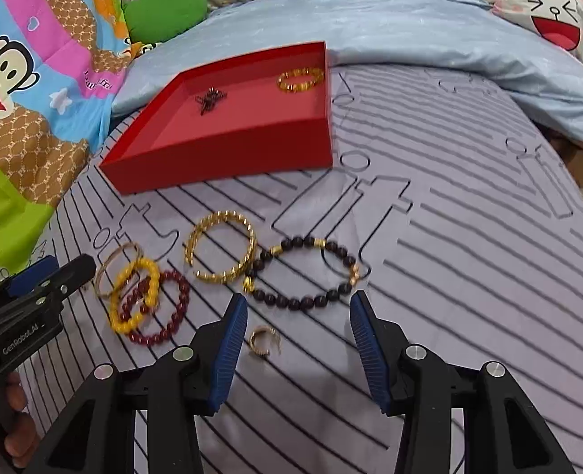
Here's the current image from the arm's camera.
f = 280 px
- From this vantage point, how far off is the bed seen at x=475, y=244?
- 16.1 cm
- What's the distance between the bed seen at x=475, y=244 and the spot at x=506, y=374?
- 12.5 cm
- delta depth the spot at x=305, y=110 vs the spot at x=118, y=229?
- 4.6 cm
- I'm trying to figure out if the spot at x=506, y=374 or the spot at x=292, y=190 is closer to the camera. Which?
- the spot at x=506, y=374
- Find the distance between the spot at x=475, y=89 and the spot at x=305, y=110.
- 24.3 cm
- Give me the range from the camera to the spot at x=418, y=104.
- 26.7 cm
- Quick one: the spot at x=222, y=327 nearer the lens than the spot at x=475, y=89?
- yep
